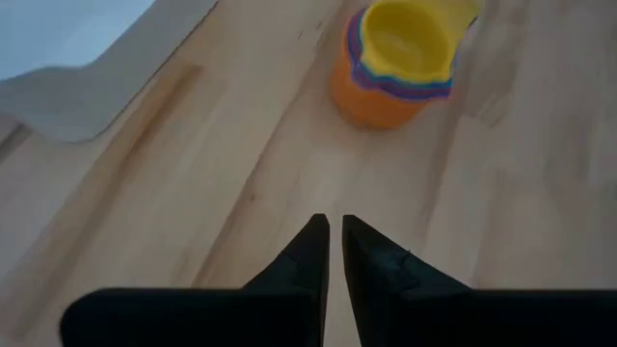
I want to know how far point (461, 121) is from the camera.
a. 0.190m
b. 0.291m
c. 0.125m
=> b.
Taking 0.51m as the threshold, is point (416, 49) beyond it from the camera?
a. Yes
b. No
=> b.
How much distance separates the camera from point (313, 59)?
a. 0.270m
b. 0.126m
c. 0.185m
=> a.
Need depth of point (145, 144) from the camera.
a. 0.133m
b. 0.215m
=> b.
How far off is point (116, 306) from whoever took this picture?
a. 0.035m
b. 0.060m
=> a.
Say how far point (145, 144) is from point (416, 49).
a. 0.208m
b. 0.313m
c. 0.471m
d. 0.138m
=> a.
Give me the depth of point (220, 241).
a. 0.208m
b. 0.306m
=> a.
